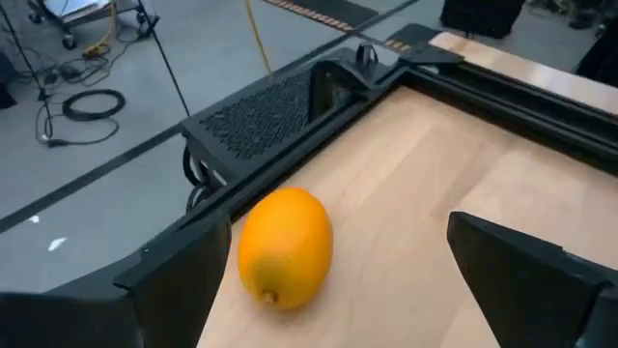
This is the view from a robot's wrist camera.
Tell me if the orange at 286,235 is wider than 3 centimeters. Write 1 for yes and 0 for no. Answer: 1
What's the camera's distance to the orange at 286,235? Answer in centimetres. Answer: 17
